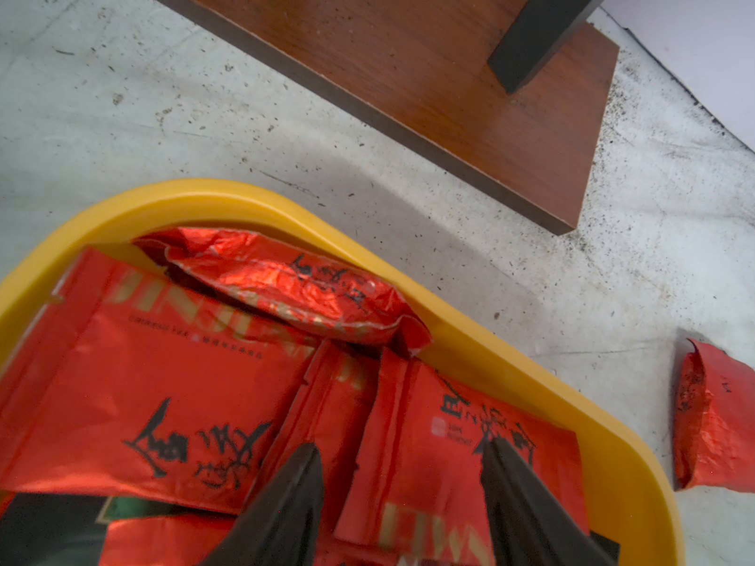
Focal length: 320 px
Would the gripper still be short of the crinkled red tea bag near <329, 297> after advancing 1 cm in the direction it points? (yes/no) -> yes
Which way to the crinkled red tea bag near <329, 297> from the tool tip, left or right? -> left
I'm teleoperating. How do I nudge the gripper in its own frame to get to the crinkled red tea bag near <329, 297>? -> left by 2.3 cm, up by 3.8 cm and forward by 2.4 cm
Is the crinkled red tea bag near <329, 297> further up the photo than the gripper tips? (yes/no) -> yes
